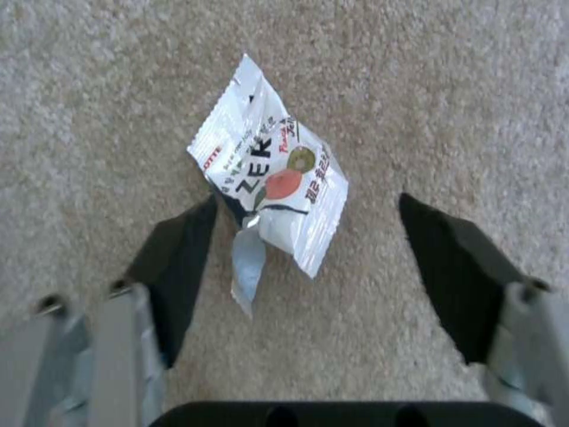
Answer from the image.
Find a beige carpet floor. Give the pixel, then the depth in cm. (445,88), 14.7 cm
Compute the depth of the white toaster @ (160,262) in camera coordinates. Not visible.
How far does the surface at (255,127) lie from the point of view of this shot? ~14.1 cm.
